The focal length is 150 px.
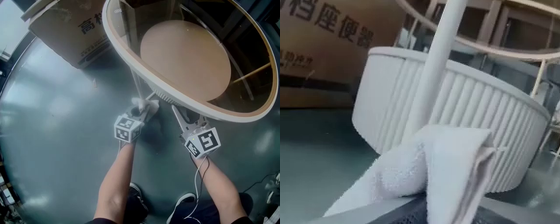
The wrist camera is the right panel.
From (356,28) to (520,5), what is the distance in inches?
29.74

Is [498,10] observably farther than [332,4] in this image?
Yes

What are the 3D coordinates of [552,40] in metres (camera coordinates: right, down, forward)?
(0.648, -0.374, 0.528)

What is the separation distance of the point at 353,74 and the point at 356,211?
0.534 metres

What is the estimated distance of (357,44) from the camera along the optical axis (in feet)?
1.597

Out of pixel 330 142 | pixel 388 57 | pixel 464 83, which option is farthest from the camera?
pixel 330 142

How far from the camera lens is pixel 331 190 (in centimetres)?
17.5

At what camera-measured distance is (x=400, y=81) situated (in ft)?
0.601

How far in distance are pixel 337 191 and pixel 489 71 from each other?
0.712 meters

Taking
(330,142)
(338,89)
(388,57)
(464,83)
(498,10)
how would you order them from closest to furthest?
1. (464,83)
2. (388,57)
3. (330,142)
4. (338,89)
5. (498,10)

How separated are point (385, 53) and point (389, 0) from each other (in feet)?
1.595

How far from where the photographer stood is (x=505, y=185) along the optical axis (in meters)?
0.187

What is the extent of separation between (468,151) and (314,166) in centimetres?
24.7

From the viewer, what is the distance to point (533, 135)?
0.176 m

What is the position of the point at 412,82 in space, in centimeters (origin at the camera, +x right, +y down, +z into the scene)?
(-0.9, -3.5, 17.6)

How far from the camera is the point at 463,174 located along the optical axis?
0.072 m

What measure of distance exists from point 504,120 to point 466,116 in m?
0.050

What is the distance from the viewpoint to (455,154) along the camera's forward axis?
77 millimetres

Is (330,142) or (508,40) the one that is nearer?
(330,142)

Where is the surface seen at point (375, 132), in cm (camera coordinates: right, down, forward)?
(-6.3, 2.8, 20.3)

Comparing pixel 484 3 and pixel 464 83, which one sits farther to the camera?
pixel 484 3

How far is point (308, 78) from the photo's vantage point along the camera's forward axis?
14.71 inches

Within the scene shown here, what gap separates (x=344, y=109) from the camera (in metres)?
0.532
